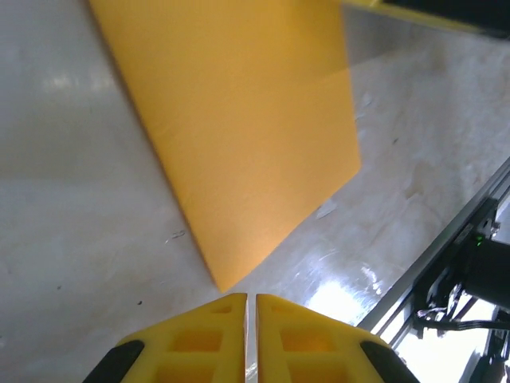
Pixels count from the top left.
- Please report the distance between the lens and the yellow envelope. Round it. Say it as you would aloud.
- four inches
